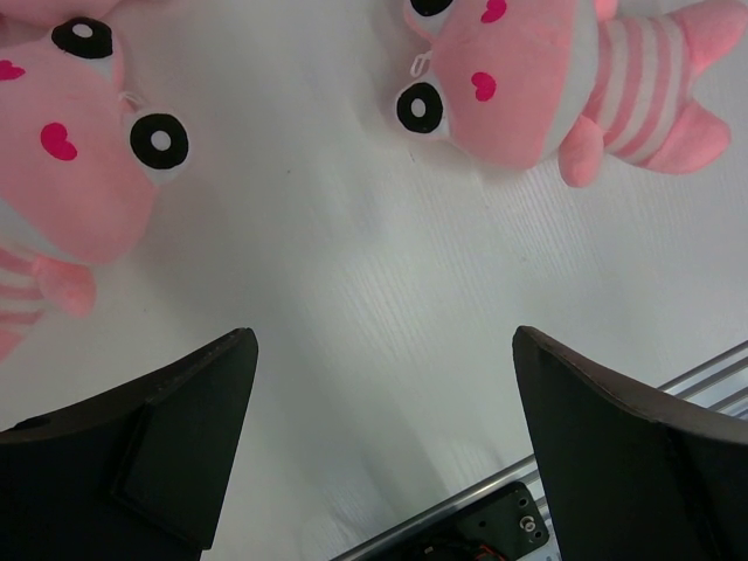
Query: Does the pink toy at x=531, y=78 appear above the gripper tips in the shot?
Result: yes
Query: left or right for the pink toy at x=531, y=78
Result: right
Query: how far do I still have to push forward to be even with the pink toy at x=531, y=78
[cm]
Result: 15.5 cm
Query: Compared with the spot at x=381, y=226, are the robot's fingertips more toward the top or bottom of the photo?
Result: bottom
